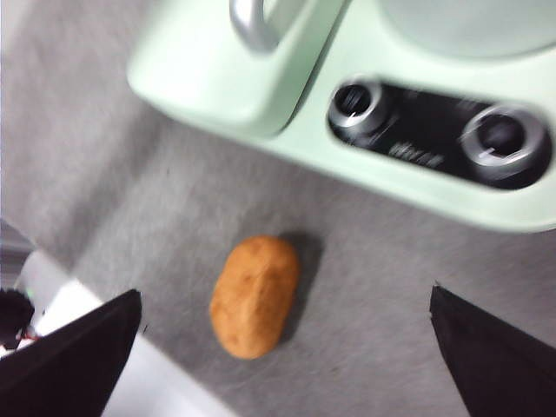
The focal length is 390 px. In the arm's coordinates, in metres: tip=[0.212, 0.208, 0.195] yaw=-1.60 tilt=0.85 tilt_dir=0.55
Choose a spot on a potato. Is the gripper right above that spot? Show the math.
Potato: at (255, 286)
Where the gripper would land: (419, 320)
Error right in the image ≈ -0.096 m
Error up in the image ≈ 0.022 m
Image right, in the arm's axes = (cos(yaw), sin(yaw)) = (cos(-1.60), sin(-1.60)) = (-0.029, -1.000)
Image up, in the arm's axes = (-sin(yaw), cos(yaw)) = (1.000, -0.029)
Move = error right × image right + error up × image up = -0.096 × (-0.029, -1.000) + 0.022 × (1.000, -0.029) = (0.025, 0.095) m
New position = tip + move = (0.212, 0.208) + (0.025, 0.095) = (0.237, 0.303) m
Distance to move = √(0.025² + 0.095²) = 0.098 m
Lined up (within 0.02 m)? 0.098 ≥ 0.02, so no
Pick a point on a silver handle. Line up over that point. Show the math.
Silver handle: at (257, 35)
Where the gripper would land: (419, 320)
Error right in the image ≈ -0.057 m
Error up in the image ≈ 0.172 m
Image right, in the arm's axes = (cos(yaw), sin(yaw)) = (cos(-1.60), sin(-1.60)) = (-0.029, -1.000)
Image up, in the arm's axes = (-sin(yaw), cos(yaw)) = (1.000, -0.029)
Move = error right × image right + error up × image up = -0.057 × (-0.029, -1.000) + 0.172 × (1.000, -0.029) = (0.174, 0.052) m
New position = tip + move = (0.212, 0.208) + (0.174, 0.052) = (0.386, 0.260) m
Distance to move = √(0.174² + 0.052²) = 0.182 m
Lined up already (within 0.02 m)? 0.182 ≥ 0.02, so no
